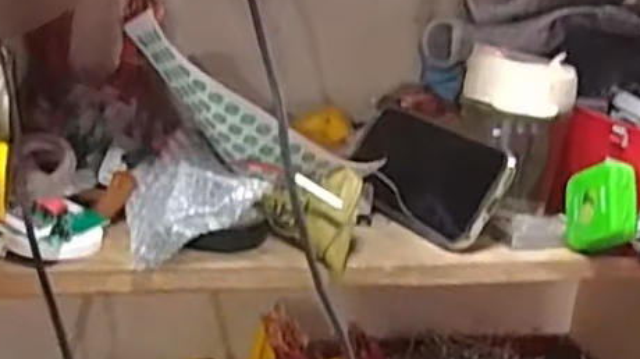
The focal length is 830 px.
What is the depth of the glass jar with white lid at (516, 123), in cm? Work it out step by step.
Opposite edges: (518, 52), (518, 212)
True span ≈ 12.0 cm
Span in pixels = 212 − 52 = 160 px
Distance from the camera = focal length × true span / span in pixels = 830 × 12.0 / 160 = 62.2 cm
